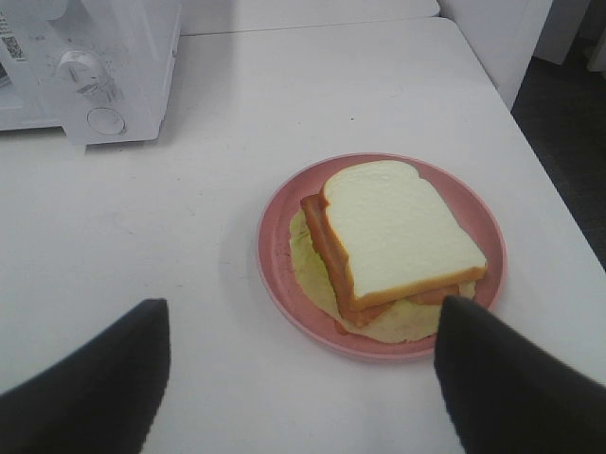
how much further forward from the jaw tips to the pink plate near (474, 217)
A rough figure will do. Tell me briefly.

The pink plate near (474, 217) is 29 cm ahead.

hmm, the round button near (106, 120)... left of my hand or right? Tell me briefly.

Hmm, left.

Figure out the distance from the fingertips to the sandwich near (383, 248). A rough figure will do. Tell me briefly.

About 26 cm.

